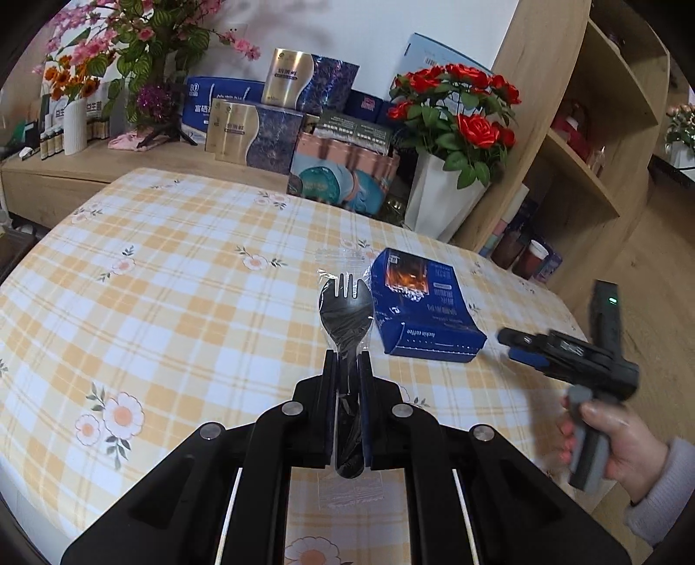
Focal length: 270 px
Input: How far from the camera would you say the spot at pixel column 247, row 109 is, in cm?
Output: 50.7 cm
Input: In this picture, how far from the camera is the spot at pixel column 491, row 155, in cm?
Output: 42.3 cm
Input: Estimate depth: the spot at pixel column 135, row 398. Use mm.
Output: 148 mm
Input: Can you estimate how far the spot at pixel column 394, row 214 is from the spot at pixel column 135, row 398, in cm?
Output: 62.3 cm
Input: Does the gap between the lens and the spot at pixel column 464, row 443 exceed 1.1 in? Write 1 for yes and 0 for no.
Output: 1
